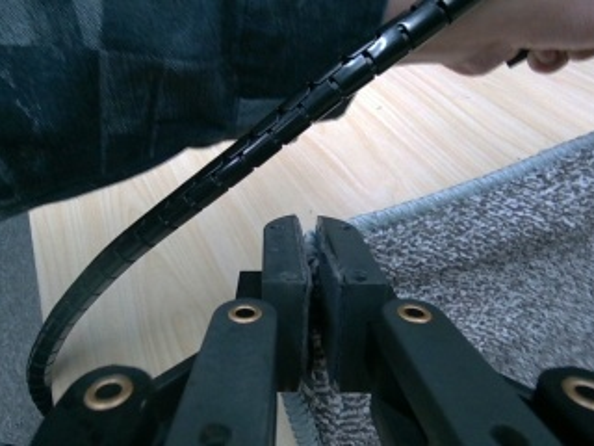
The spot at pixel (516, 140): more than 0.27m from the lens or not? Yes or no?
Yes.
Where along the depth axis is the spot at pixel (335, 210), counting from the camera?
0.29m or so.
Where along the depth axis is the spot at pixel (69, 348), counting from the camera?
Maybe 0.22m.
Estimate depth: the spot at pixel (396, 357).
0.07m.
How far from the camera would you say the spot at pixel (346, 316) is?
It's 0.08m away.
Distance of the spot at pixel (292, 324) from the lens?
The spot at pixel (292, 324) sits about 0.08m away.
Where along the depth axis is the spot at pixel (516, 103), counting from the camera?
About 0.38m.
